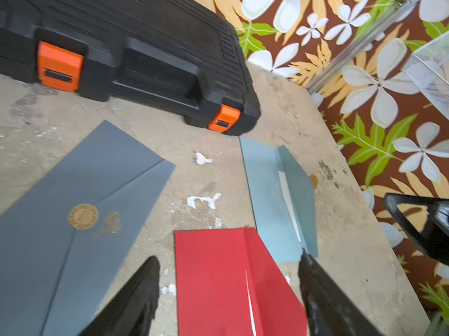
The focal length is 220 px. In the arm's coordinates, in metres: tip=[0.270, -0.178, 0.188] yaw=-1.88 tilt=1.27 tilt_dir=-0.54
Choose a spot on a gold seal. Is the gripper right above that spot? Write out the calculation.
Gold seal: pixel (84, 214)
Spot straight below the gripper: (123, 311)
Offset right in the picture ≈ -0.062 m
Offset up in the picture ≈ 0.074 m
Picture right, in the arm's axes = (cos(yaw), sin(yaw)) = (cos(-1.88), sin(-1.88)) = (-0.304, -0.953)
Picture up, in the arm's axes = (-sin(yaw), cos(yaw)) = (0.953, -0.304)
Move = offset right × picture right + offset up × picture up = -0.062 × (-0.304, -0.953) + 0.074 × (0.953, -0.304) = (0.089, 0.037) m
New position = tip + move = (0.270, -0.178) + (0.089, 0.037) = (0.359, -0.141) m
Distance to move = √(0.089² + 0.037²) = 0.096 m
Lined up (within 0.02 m)? 0.096 ≥ 0.02, so no
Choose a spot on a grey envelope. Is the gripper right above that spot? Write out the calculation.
Grey envelope: pixel (24, 286)
Spot straight below the gripper: (123, 311)
Offset right in the picture ≈ -0.081 m
Offset up in the picture ≈ 0.012 m
Picture right, in the arm's axes = (cos(yaw), sin(yaw)) = (cos(-1.88), sin(-1.88)) = (-0.304, -0.953)
Picture up, in the arm's axes = (-sin(yaw), cos(yaw)) = (0.953, -0.304)
Move = offset right × picture right + offset up × picture up = -0.081 × (-0.304, -0.953) + 0.012 × (0.953, -0.304) = (0.036, 0.074) m
New position = tip + move = (0.270, -0.178) + (0.036, 0.074) = (0.306, -0.104) m
Distance to move = √(0.036² + 0.074²) = 0.082 m
Lined up (within 0.02 m)? 0.082 ≥ 0.02, so no
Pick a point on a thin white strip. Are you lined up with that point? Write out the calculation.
Thin white strip: pixel (281, 174)
Spot straight below the gripper: (123, 311)
Offset right in the picture ≈ 0.243 m
Offset up in the picture ≈ 0.233 m
Picture right, in the arm's axes = (cos(yaw), sin(yaw)) = (cos(-1.88), sin(-1.88)) = (-0.304, -0.953)
Picture up, in the arm's axes = (-sin(yaw), cos(yaw)) = (0.953, -0.304)
Move = offset right × picture right + offset up × picture up = 0.243 × (-0.304, -0.953) + 0.233 × (0.953, -0.304) = (0.148, -0.302) m
New position = tip + move = (0.270, -0.178) + (0.148, -0.302) = (0.418, -0.480) m
Distance to move = √(0.148² + (-0.302)²) = 0.336 m
Lined up (within 0.02 m)? 0.336 ≥ 0.02, so no
